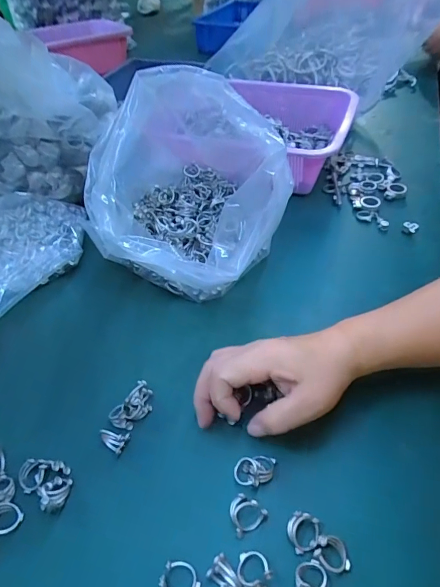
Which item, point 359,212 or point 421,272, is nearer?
point 421,272

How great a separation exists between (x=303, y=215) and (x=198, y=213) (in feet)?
0.49

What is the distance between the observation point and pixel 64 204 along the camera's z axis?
0.51 m

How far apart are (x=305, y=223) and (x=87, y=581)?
0.43 metres

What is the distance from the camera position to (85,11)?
1.01 meters

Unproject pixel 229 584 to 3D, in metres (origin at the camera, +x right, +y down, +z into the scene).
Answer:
(0.006, 0.185, 0.254)

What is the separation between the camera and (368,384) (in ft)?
1.10

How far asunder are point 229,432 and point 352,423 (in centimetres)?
9.9

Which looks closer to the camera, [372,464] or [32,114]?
[372,464]

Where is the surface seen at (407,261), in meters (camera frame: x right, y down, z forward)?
(0.218, -0.037, 0.463)

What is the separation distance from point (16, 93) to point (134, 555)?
0.44m

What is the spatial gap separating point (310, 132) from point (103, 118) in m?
0.32

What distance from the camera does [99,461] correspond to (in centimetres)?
31.6

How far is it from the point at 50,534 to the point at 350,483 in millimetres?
220

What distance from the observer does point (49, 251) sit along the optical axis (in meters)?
0.46

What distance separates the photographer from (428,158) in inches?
23.78

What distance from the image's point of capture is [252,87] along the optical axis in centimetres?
64.2

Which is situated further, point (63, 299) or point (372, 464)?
point (63, 299)

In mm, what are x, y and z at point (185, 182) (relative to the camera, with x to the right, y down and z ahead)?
(-43, -140, 502)

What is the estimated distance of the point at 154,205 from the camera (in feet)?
1.58

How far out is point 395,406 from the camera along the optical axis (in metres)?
0.33

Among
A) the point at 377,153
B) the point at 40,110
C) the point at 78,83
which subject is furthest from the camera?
the point at 377,153

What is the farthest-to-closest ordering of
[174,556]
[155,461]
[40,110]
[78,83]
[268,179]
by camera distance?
[78,83] > [40,110] > [268,179] > [155,461] > [174,556]
